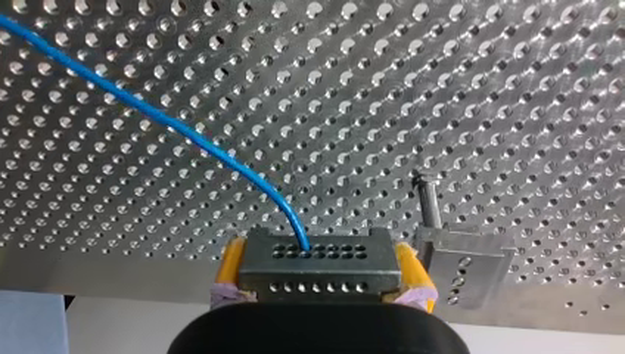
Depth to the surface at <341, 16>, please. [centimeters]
25.7 centimeters
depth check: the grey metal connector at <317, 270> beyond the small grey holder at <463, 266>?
No
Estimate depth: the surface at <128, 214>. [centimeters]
37.0 centimeters
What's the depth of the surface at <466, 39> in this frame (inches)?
10.1 inches
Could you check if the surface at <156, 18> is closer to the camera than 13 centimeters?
No
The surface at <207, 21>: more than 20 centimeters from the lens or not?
Yes
